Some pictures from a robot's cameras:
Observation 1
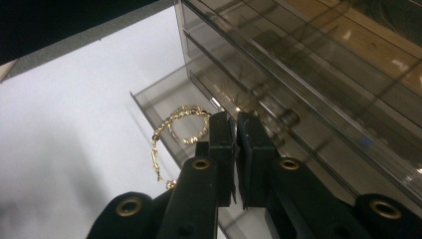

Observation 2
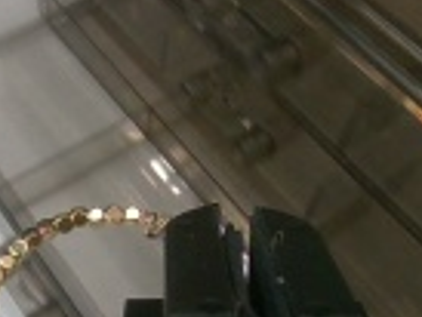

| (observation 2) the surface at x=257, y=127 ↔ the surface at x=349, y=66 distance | 4.2cm |
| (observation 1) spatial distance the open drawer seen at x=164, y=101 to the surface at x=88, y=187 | 11.1cm |
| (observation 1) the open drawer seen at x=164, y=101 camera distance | 23.8cm |
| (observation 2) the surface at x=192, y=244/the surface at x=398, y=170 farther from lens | the surface at x=398, y=170 |
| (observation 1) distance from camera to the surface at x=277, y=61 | 13.2cm |
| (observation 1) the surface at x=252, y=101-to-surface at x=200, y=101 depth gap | 8.2cm |
